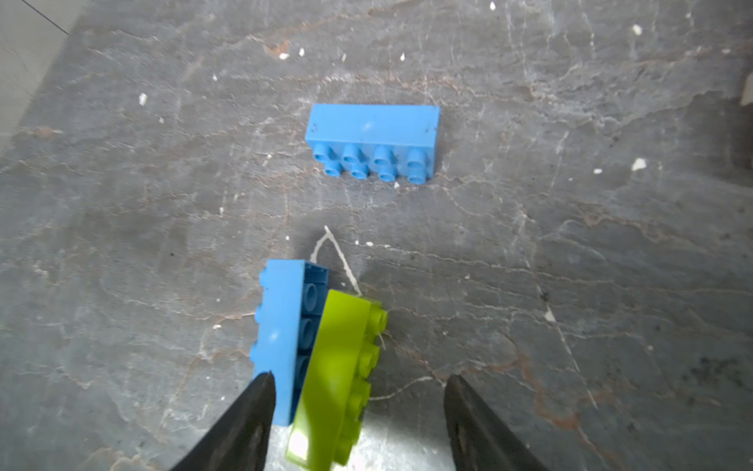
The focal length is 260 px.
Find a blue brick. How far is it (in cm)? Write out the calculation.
Location: (362, 139)
Endpoints: (306, 135), (435, 145)
Apparent span = √((435 − 306)² + (145 − 135)²) = 129 px
Actual span ≈ 6.3 cm
Depth = focal length × actual span / apparent span = 260 × 6.3 / 129 = 12.7 cm
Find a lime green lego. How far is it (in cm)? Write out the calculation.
Location: (335, 391)
Endpoints: (306, 376), (370, 393)
Apparent span = √((370 − 306)² + (393 − 376)²) = 66 px
Actual span ≈ 2.9 cm
Depth = focal length × actual span / apparent span = 260 × 2.9 / 66 = 11.4 cm
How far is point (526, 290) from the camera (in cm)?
12.2
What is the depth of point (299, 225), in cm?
15.8
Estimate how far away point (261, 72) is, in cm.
19.1
